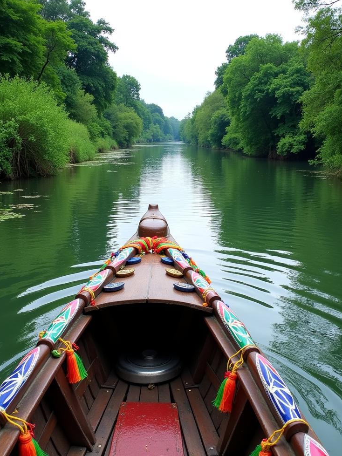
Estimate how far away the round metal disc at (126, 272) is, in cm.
362.3
